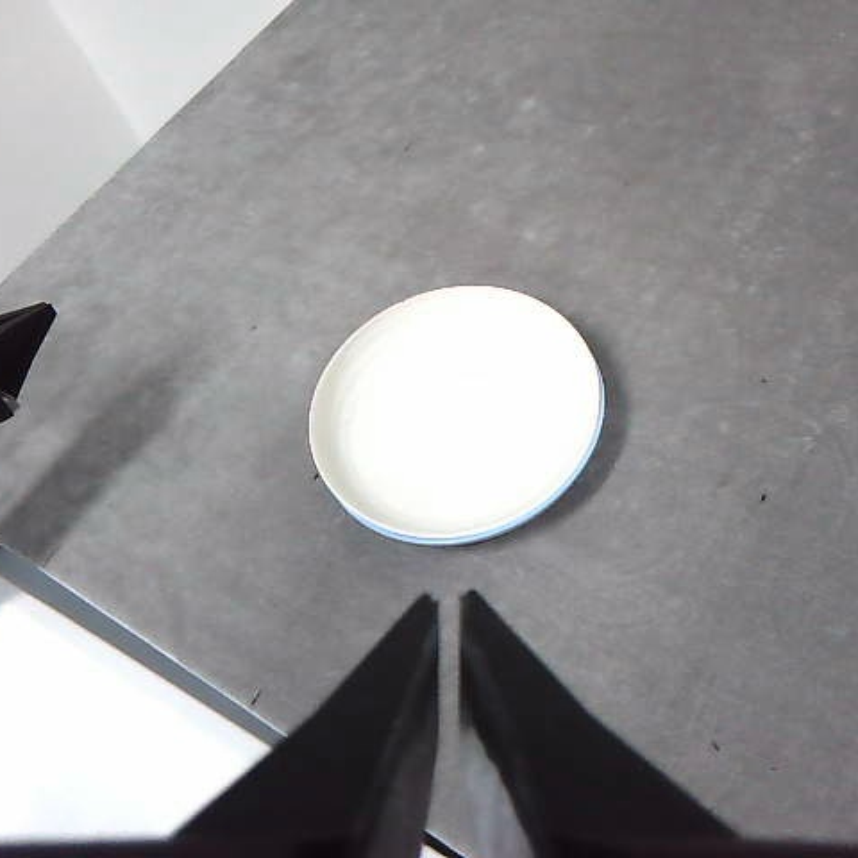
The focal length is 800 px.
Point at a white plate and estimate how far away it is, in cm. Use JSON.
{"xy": [460, 406], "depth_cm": 56.0}
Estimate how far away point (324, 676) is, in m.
0.490
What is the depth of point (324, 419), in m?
0.567
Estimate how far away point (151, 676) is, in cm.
52.3
